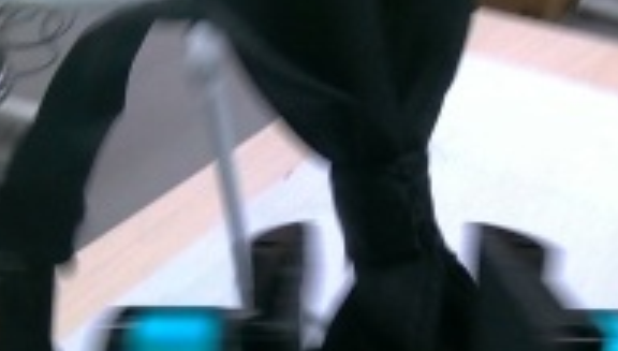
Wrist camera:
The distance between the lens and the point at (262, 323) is 0.081 m.
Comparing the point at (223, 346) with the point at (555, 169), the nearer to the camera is the point at (223, 346).
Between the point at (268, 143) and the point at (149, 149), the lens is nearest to the point at (268, 143).
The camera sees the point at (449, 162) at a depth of 0.429 m.
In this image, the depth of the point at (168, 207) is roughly 0.437 m.
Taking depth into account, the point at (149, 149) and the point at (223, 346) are 1.665 m apart.
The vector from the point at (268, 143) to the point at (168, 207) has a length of 0.088 m.
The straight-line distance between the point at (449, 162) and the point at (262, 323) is 0.360 m.
